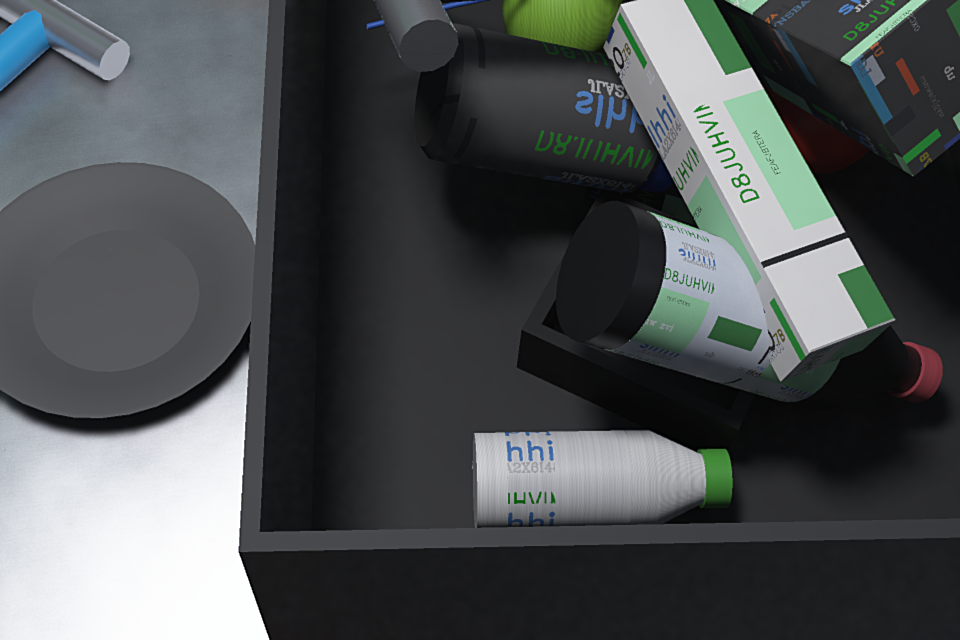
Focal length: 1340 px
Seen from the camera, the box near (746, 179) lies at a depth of 0.63 m.
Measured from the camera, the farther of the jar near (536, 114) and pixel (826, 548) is the jar near (536, 114).
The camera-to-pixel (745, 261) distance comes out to 0.62 m.
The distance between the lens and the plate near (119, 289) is 0.76 m.
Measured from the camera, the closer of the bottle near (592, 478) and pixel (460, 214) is the bottle near (592, 478).
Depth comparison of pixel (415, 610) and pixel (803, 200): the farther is pixel (803, 200).
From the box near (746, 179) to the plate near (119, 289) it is 0.36 m.
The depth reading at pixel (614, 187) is 0.73 m.
